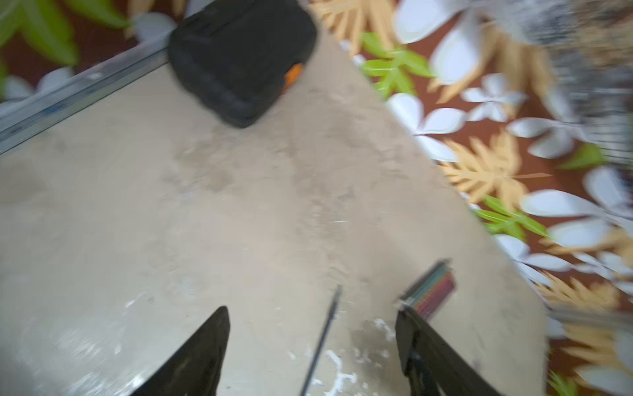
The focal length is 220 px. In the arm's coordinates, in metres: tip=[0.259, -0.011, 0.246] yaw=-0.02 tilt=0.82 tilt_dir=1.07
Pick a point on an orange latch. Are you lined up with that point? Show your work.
Orange latch: at (293, 75)
Where the gripper would land if lowered vertically: (236, 272)
Gap right in the picture ≈ 0.063 m
Gap up in the picture ≈ 0.297 m
Picture right, in the arm's axes = (cos(yaw), sin(yaw)) = (cos(-0.02), sin(-0.02)) = (1.000, -0.020)
Picture up, in the arm's axes = (-sin(yaw), cos(yaw)) = (0.020, 1.000)
Move = gap right * picture right + gap up * picture up = 0.063 * (1.000, -0.020) + 0.297 * (0.020, 1.000) = (0.069, 0.296) m
New position = tip + move = (0.259, -0.011) + (0.069, 0.296) = (0.328, 0.285) m
Length of the move = sqrt(0.069^2 + 0.296^2) = 0.304 m
Lined up (within 0.02 m)? 0.304 >= 0.02, so no
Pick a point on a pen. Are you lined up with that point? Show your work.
Pen: at (322, 338)
Where the gripper would land if lowered vertically: (236, 272)
Gap right in the picture ≈ 0.139 m
Gap up in the picture ≈ -0.099 m
Picture right, in the arm's axes = (cos(yaw), sin(yaw)) = (cos(-0.02), sin(-0.02)) = (1.000, -0.020)
Picture up, in the arm's axes = (-sin(yaw), cos(yaw)) = (0.020, 1.000)
Move = gap right * picture right + gap up * picture up = 0.139 * (1.000, -0.020) + (-0.099) * (0.020, 1.000) = (0.137, -0.102) m
New position = tip + move = (0.259, -0.011) + (0.137, -0.102) = (0.396, -0.113) m
Length of the move = sqrt(0.137^2 + (-0.102)^2) = 0.171 m
Lined up (within 0.02 m)? 0.171 >= 0.02, so no
